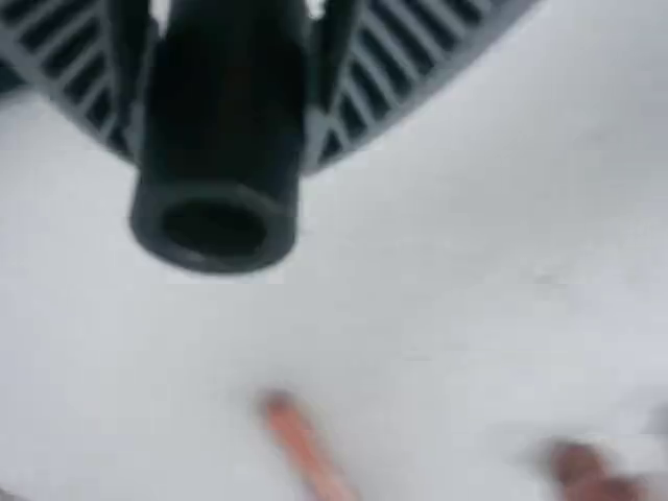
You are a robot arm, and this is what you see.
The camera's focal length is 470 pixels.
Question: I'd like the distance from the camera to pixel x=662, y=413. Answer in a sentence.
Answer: Pixel x=662, y=413 is at a depth of 20.7 cm.

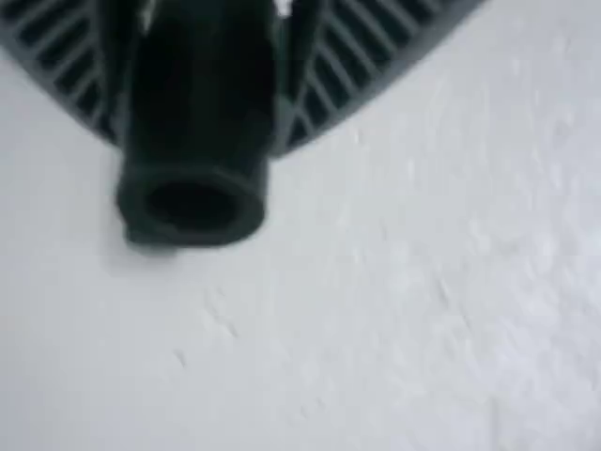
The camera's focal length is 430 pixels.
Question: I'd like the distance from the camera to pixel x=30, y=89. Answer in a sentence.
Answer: Pixel x=30, y=89 is at a depth of 24.8 cm.

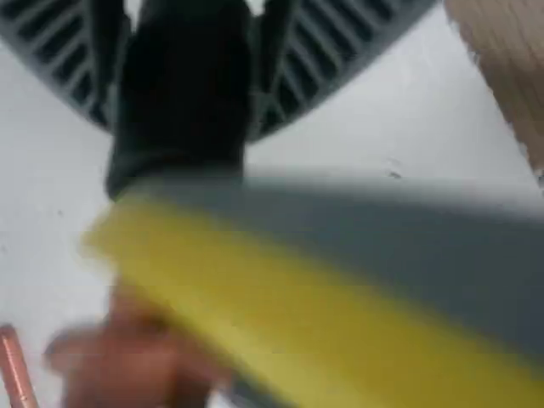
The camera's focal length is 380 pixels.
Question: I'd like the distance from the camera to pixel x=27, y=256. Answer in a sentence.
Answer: Pixel x=27, y=256 is at a depth of 25.2 cm.

